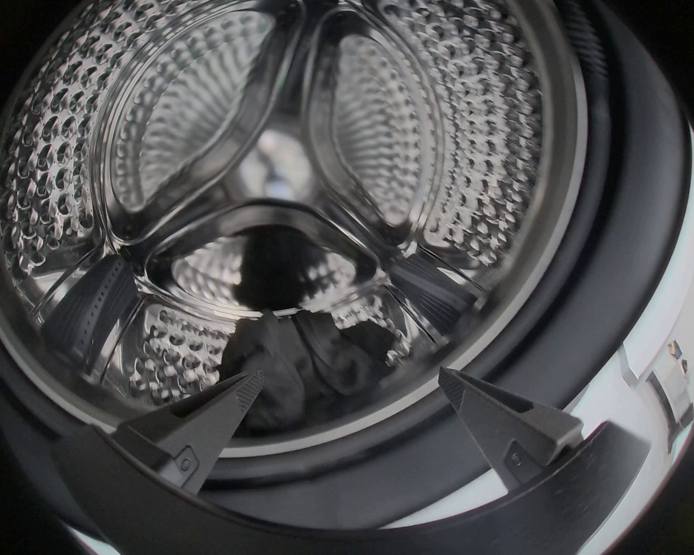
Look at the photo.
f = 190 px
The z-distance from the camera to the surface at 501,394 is 6 cm.
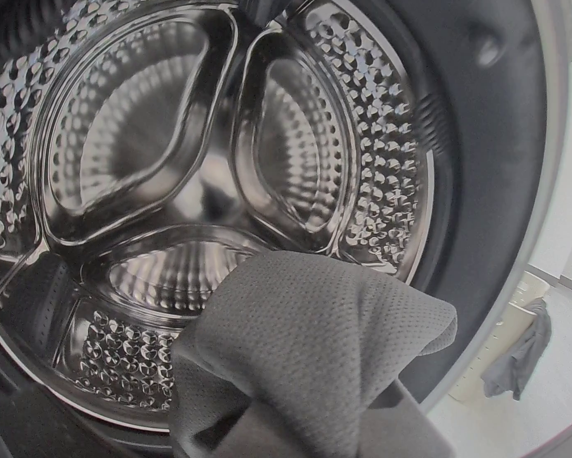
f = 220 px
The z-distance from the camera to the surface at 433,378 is 13 cm.
